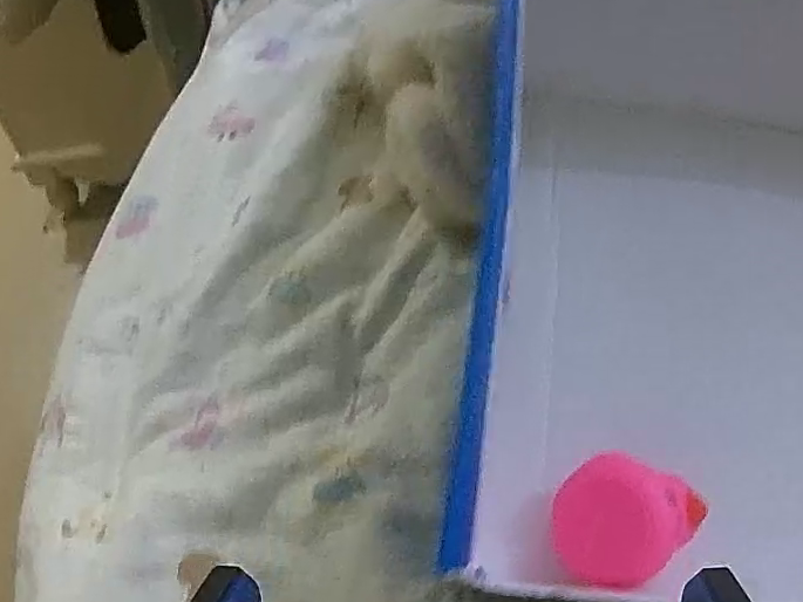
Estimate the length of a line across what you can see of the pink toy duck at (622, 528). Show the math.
Real size ≈ 4.5 cm
Edge pixels: (567, 476), (665, 568)
Apparent size = √((665 - 567)² + (568 - 476)²) = 134 px
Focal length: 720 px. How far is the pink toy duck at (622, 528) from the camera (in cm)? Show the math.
Distance from the camera = focal length × real size / apparent size = 720 × 4.5 / 134 = 24.2 cm
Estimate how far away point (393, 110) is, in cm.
30.9
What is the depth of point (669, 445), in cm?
26.6
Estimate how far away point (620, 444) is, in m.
0.267
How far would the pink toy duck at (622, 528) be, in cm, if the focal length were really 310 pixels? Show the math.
Distance from the camera = focal length × real size / apparent size = 310 × 4.5 / 134 = 10.4 cm
